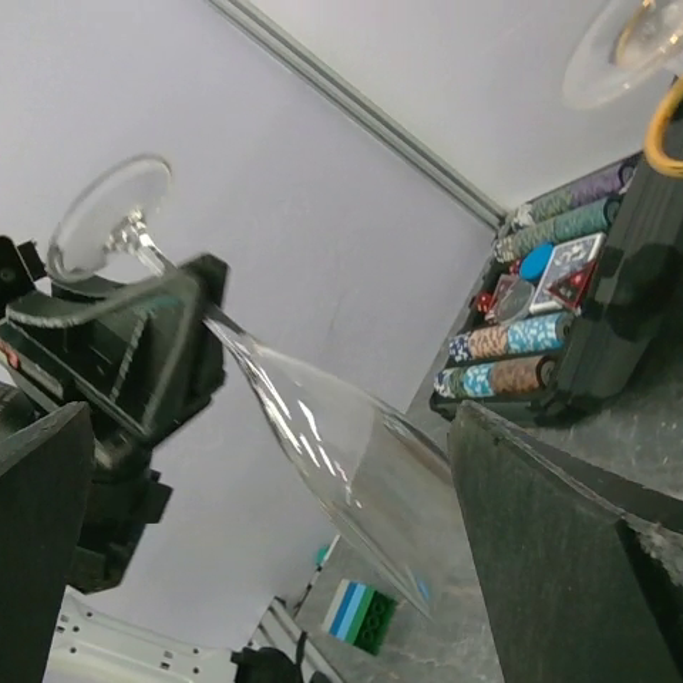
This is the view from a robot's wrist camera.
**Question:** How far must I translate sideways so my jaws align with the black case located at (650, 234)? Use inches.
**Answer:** 9.7 to the right

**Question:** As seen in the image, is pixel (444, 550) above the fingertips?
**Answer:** no

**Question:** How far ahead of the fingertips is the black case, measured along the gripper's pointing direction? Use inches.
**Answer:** 9.0

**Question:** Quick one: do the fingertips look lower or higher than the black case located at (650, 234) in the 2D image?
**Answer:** lower

